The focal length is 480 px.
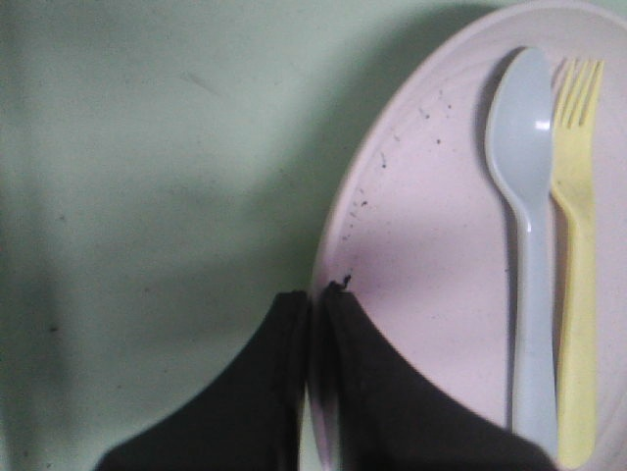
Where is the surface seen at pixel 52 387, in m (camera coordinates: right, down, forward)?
(-0.068, 0.045, 0.126)

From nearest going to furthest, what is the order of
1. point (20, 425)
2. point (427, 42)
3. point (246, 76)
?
point (20, 425)
point (246, 76)
point (427, 42)

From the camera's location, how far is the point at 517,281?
19.2 centimetres

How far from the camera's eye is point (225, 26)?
0.149 m

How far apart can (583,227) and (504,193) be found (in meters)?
0.039

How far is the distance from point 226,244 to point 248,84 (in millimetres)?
51

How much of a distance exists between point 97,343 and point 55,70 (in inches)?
2.92

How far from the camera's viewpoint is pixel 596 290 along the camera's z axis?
0.703 feet

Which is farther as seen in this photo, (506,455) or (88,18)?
(88,18)

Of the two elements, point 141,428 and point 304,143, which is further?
point 304,143

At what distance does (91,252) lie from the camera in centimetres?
13.2

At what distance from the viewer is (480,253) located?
0.183 m

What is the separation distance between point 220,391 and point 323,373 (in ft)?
0.155

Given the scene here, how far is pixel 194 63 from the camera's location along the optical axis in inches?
5.69

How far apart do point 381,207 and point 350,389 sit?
8.6 centimetres

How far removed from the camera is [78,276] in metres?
0.131

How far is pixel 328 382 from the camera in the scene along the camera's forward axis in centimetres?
11.7

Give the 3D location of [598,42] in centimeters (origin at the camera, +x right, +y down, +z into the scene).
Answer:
(10.5, -6.3, 18.0)

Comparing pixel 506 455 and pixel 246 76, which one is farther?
pixel 246 76

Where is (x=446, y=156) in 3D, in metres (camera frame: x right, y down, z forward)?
(0.047, -0.020, 0.171)

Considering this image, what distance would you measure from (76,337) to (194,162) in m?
0.058

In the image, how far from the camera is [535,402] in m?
0.191

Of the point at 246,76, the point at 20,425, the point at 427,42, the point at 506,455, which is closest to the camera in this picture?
the point at 506,455
